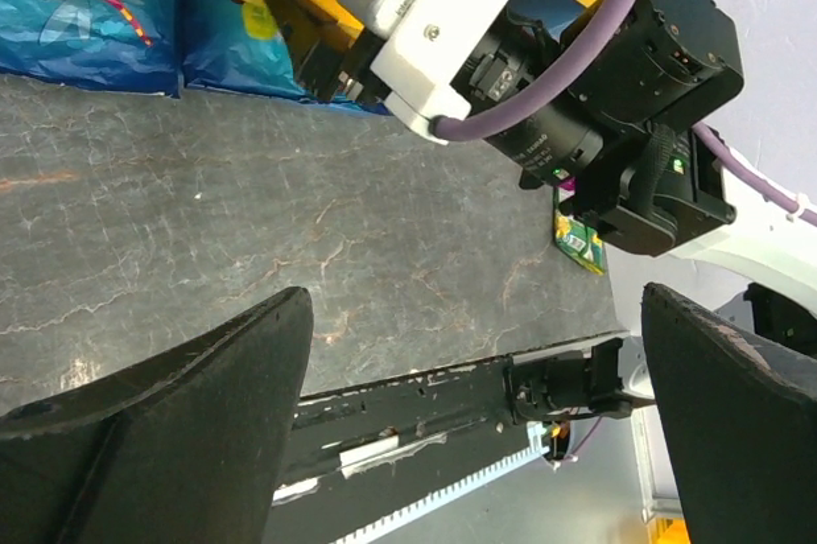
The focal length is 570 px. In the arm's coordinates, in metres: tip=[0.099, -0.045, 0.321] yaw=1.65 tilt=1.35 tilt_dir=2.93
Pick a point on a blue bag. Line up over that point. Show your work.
Blue bag: at (34, 8)
Where the gripper would land: (47, 368)
Offset right in the picture ≈ -0.059 m
Offset up in the picture ≈ 0.196 m
Picture right, in the arm's axes = (cos(yaw), sin(yaw)) = (cos(1.65), sin(1.65)) = (-0.079, 0.997)
Picture up, in the arm's axes = (-sin(yaw), cos(yaw)) = (-0.997, -0.079)
Move = offset right × picture right + offset up × picture up = -0.059 × (-0.079, 0.997) + 0.196 × (-0.997, -0.079) = (-0.191, -0.074) m
New position = tip + move = (0.099, -0.045) + (-0.191, -0.074) = (-0.092, -0.119) m
Length of the move = √((-0.191)² + (-0.074)²) = 0.205 m
Lined up before the move (within 0.02 m)? 0.205 ≥ 0.02, so no
